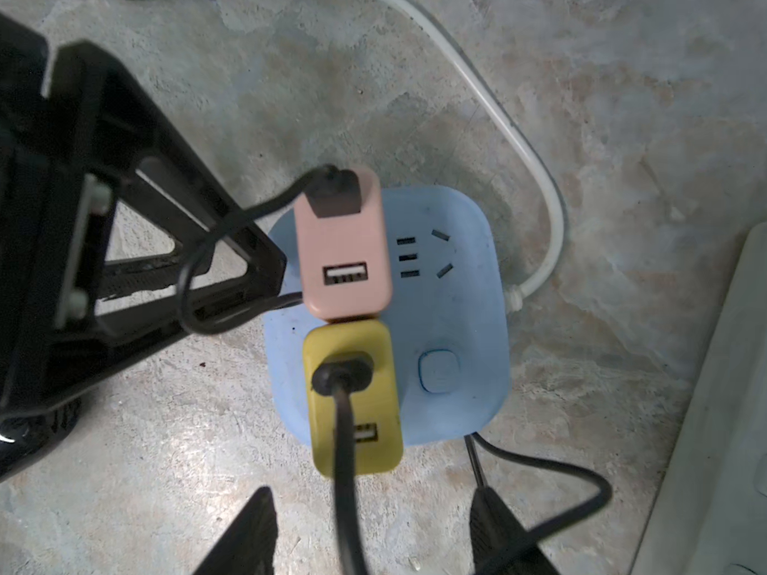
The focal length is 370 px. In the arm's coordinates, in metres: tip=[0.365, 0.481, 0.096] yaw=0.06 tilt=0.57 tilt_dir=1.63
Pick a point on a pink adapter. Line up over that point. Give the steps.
Pink adapter: pixel (347, 284)
Spot straight below the gripper: (367, 511)
Error right in the image ≈ -0.006 m
Error up in the image ≈ 0.055 m
Image right, in the arm's axes = (cos(yaw), sin(yaw)) = (cos(0.06), sin(0.06)) = (0.998, 0.060)
Image up, in the arm's axes = (-sin(yaw), cos(yaw)) = (-0.060, 0.998)
Move = error right × image right + error up × image up = -0.006 × (0.998, 0.060) + 0.055 × (-0.060, 0.998) = (-0.009, 0.055) m
Goal = tip + move = (0.365, 0.481) + (-0.009, 0.055) = (0.356, 0.536) m
Length of the move = √((-0.009)² + 0.055²) = 0.056 m
Lined up already (within 0.02 m)? 0.056 ≥ 0.02, so no
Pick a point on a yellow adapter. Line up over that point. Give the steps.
Yellow adapter: pixel (336, 339)
Spot straight below the gripper: (367, 511)
Error right in the image ≈ -0.009 m
Error up in the image ≈ 0.041 m
Image right, in the arm's axes = (cos(yaw), sin(yaw)) = (cos(0.06), sin(0.06)) = (0.998, 0.060)
Image up, in the arm's axes = (-sin(yaw), cos(yaw)) = (-0.060, 0.998)
Move = error right × image right + error up × image up = -0.009 × (0.998, 0.060) + 0.041 × (-0.060, 0.998) = (-0.011, 0.040) m
Goal = tip + move = (0.365, 0.481) + (-0.011, 0.040) = (0.354, 0.521) m
Length of the move = √((-0.011)² + 0.040²) = 0.041 m
Lined up already (within 0.02 m)? 0.041 ≥ 0.02, so no
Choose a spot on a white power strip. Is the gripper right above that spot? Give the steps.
White power strip: pixel (765, 543)
Spot straight below the gripper: (367, 511)
Error right in the image ≈ 0.152 m
Error up in the image ≈ -0.030 m
Image right, in the arm's axes = (cos(yaw), sin(yaw)) = (cos(0.06), sin(0.06)) = (0.998, 0.060)
Image up, in the arm's axes = (-sin(yaw), cos(yaw)) = (-0.060, 0.998)
Move = error right × image right + error up × image up = 0.152 × (0.998, 0.060) + (-0.030) × (-0.060, 0.998) = (0.153, -0.021) m
Goal = tip + move = (0.365, 0.481) + (0.153, -0.021) = (0.518, 0.460) m
Length of the move = √(0.153² + (-0.021)²) = 0.154 m
Lined up (within 0.02 m)? 0.154 ≥ 0.02, so no
